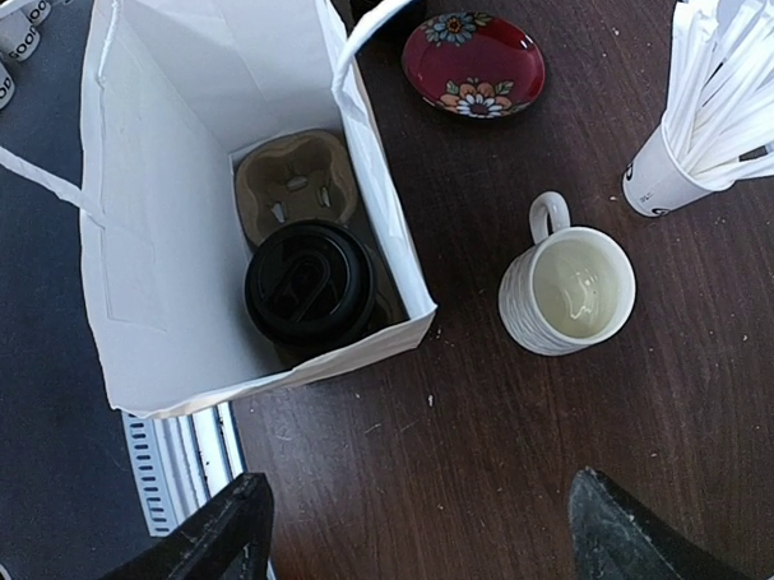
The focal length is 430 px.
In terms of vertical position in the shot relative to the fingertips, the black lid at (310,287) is further up.
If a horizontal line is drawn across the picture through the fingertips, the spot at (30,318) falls above it.
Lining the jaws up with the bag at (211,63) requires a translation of 13.5 centimetres left and 11.5 centimetres up.
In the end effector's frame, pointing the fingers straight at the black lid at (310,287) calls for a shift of 6.7 centimetres left and 2.9 centimetres down.
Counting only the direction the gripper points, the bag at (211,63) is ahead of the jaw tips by 21.1 centimetres.
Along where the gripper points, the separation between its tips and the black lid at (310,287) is 17.6 centimetres.
